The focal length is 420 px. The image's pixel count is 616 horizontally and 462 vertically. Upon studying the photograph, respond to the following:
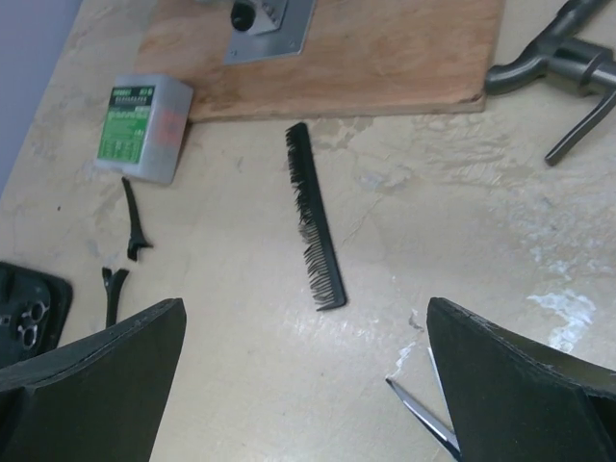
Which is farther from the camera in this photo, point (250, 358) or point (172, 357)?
point (250, 358)

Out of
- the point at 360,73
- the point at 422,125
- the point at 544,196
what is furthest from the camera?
the point at 360,73

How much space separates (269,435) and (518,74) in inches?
12.09

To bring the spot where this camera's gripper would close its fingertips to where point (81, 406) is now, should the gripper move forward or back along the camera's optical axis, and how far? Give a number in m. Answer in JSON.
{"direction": "back", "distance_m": 0.067}

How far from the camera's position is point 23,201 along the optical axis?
0.60m

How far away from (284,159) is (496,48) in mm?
188

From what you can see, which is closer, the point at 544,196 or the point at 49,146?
the point at 544,196

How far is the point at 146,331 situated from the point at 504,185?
0.25 m

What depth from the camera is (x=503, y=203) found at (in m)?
0.27

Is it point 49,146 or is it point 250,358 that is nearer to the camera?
point 250,358

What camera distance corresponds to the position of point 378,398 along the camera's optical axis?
0.899 ft

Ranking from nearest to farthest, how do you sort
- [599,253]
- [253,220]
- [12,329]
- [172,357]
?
[172,357] → [599,253] → [253,220] → [12,329]

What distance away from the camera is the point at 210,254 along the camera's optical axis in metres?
0.39

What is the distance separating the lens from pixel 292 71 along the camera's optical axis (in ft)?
1.28

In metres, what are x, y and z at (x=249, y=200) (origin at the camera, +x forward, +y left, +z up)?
(0.384, 0.053, 0.028)

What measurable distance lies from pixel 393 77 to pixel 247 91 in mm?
150

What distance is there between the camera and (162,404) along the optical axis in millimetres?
124

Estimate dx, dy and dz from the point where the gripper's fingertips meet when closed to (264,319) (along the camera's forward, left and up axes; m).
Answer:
(0.189, 0.034, -0.043)

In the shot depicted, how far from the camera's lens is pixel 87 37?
2.183ft

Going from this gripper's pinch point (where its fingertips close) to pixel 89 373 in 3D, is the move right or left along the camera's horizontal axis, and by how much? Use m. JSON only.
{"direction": "left", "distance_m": 0.043}

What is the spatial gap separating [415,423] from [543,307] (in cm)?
10.5

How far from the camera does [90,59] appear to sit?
634 mm

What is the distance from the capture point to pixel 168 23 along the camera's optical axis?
0.53 meters

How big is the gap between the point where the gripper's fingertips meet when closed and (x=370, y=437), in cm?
16.7

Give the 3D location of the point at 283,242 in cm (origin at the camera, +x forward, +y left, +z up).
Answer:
(35.1, 2.1, -0.9)

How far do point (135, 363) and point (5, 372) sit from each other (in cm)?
3.0

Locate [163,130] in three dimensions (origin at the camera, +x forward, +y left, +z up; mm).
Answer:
(424, 147, 102)
